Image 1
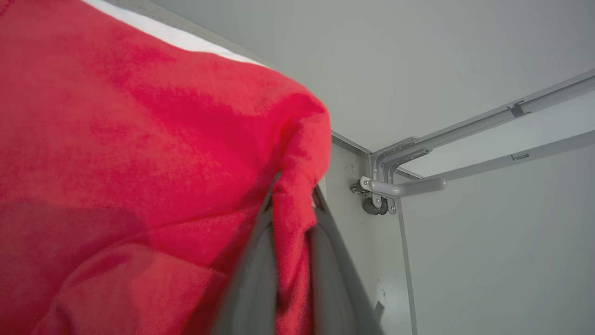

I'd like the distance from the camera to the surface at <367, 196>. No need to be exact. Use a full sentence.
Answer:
The surface at <367, 196> appears at a camera distance of 0.85 m.
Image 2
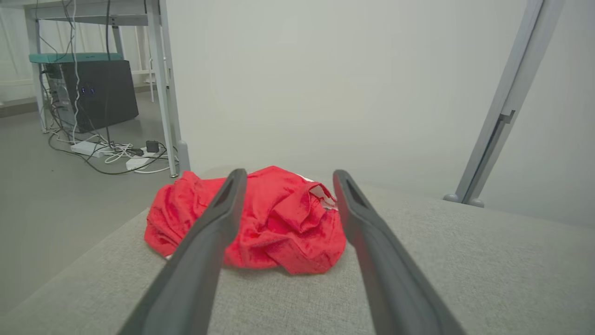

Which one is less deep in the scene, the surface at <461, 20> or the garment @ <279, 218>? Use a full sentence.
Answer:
The surface at <461, 20> and the garment @ <279, 218> differ in depth, and the closer of them is the garment @ <279, 218>.
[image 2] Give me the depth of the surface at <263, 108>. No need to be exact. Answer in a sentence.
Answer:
The distance from the camera to the surface at <263, 108> comes out to 0.75 m.
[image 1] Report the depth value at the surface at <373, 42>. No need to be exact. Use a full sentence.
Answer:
The range from the camera to the surface at <373, 42> is 0.48 m.
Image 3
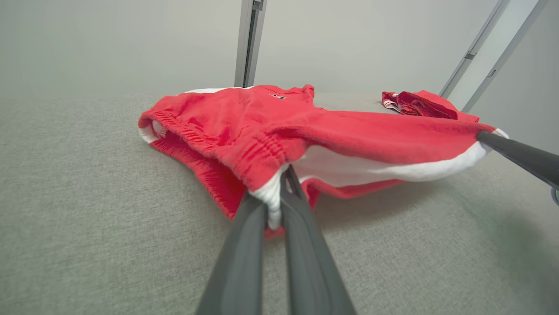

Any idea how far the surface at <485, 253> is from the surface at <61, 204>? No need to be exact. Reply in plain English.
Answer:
Straight-line distance, the surface at <485, 253> to the surface at <61, 204>: 0.36 m.
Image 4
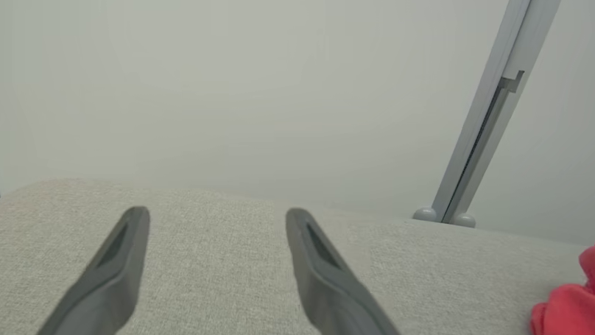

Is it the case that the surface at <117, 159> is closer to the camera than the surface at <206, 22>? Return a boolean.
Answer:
False
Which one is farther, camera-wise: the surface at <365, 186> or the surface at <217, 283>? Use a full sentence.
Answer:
Of the two, the surface at <365, 186> and the surface at <217, 283>, the farther is the surface at <365, 186>.
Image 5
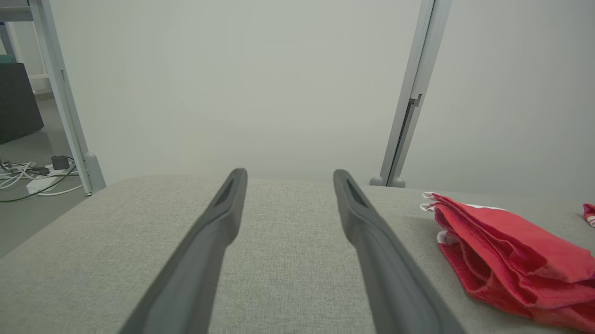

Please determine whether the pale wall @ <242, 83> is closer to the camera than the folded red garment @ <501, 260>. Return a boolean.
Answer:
False
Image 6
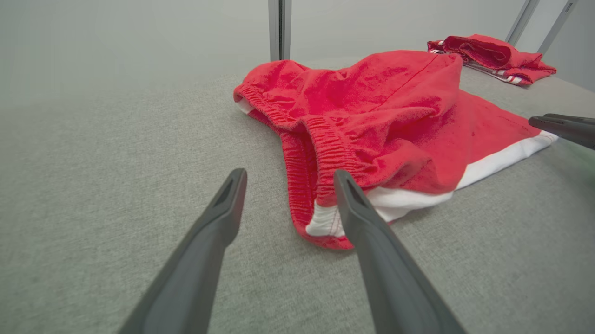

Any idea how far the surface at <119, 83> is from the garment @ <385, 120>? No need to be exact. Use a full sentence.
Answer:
The distance from the surface at <119, 83> to the garment @ <385, 120> is 0.70 m.
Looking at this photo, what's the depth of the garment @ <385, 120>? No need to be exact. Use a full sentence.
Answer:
The distance from the camera to the garment @ <385, 120> is 0.15 m.
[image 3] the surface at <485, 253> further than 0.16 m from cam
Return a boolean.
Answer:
True
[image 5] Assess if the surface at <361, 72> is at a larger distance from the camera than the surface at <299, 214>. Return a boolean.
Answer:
True
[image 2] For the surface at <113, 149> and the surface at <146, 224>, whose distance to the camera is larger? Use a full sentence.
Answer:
Of the surface at <113, 149> and the surface at <146, 224>, the more remote from the camera is the surface at <113, 149>.
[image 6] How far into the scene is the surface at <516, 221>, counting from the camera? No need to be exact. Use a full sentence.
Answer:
The range from the camera to the surface at <516, 221> is 0.17 m.
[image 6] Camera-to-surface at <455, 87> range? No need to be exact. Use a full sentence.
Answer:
The z-distance from the camera to the surface at <455, 87> is 0.20 m.
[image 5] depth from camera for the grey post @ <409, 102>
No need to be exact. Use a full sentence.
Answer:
The grey post @ <409, 102> lies at roughly 0.64 m from the camera.
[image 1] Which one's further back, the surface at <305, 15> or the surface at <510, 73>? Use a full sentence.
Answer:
Seen from the camera, of the surface at <305, 15> and the surface at <510, 73> the further one is the surface at <510, 73>.
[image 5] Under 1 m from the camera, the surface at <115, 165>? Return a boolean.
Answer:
True
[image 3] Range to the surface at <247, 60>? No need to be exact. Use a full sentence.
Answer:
The distance between the lens and the surface at <247, 60> is 0.63 m.
